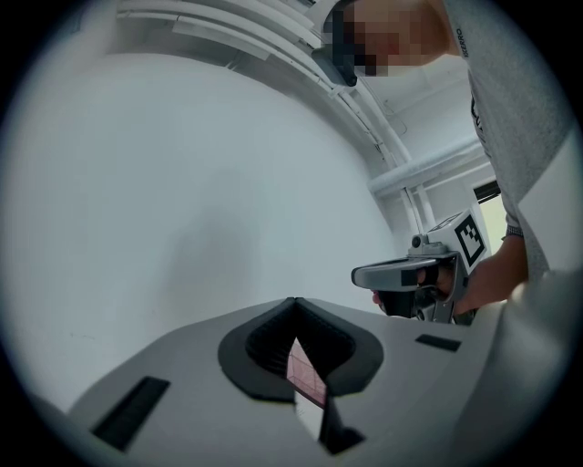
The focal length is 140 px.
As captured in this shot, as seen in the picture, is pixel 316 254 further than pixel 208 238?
Yes

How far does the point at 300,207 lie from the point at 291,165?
22.0 centimetres

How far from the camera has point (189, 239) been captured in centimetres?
31.0

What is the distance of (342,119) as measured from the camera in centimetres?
137.4

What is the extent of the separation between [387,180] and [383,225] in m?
0.451

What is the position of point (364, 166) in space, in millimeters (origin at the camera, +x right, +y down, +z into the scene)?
(839, -740, 1386)

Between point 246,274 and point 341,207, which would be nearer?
point 246,274

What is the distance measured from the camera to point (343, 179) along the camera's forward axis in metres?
0.935

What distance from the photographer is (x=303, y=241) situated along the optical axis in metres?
0.552

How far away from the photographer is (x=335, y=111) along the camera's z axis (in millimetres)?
1296

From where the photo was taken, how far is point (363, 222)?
961 millimetres

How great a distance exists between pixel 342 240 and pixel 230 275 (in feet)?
1.912

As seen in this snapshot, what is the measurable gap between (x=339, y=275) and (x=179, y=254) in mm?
646

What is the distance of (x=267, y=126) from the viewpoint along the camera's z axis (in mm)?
596

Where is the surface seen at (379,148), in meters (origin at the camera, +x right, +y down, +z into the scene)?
(1.044, -0.985, 1.329)

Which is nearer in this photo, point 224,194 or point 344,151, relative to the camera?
point 224,194

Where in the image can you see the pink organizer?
(305, 374)

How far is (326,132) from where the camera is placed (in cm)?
100.6
